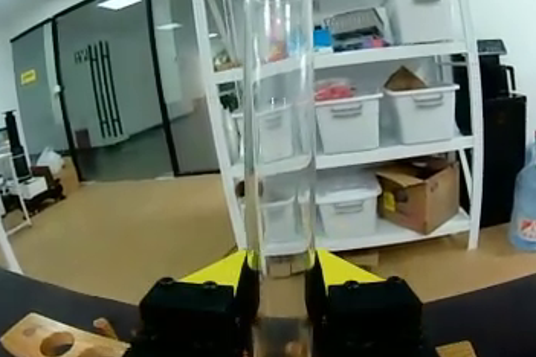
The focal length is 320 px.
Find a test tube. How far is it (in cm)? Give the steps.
Location: (280, 138)
Endpoints: (246, 196), (313, 196)
Apparent size = 313 − 246 = 67 px
Physical size ≈ 2.0 cm
Depth = focal length × physical size ÷ apparent size = 320 × 2.0 ÷ 67 = 9.6 cm
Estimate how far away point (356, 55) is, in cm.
123.9
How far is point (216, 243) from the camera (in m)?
1.915
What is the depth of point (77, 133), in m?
3.500
